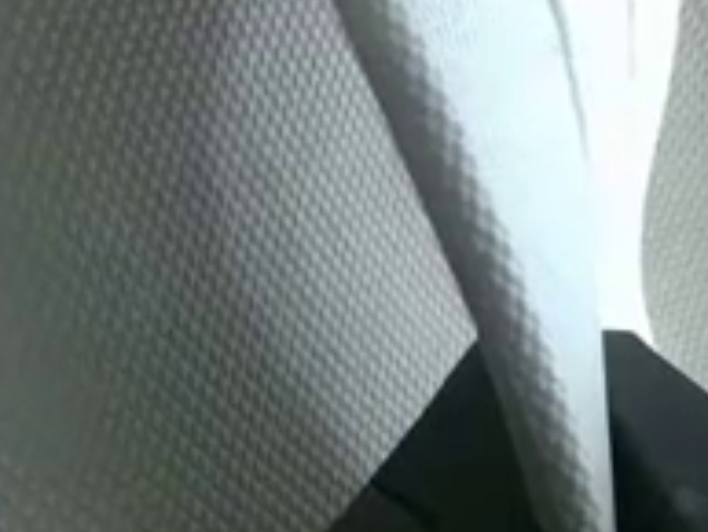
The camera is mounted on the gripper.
### Tell me: the spot at (133, 111) or the spot at (434, 412), which is nearer the camera?
The spot at (434, 412).

### Please report the distance between the lens and the spot at (519, 218). Round it.
Approx. 0.08 m.

### How far back from the lens is the spot at (698, 515)? Round it.
Approx. 0.07 m.

### Find the real distance, not the image one, between the spot at (265, 398) and the spot at (698, 515). Round it.
Approx. 0.07 m.

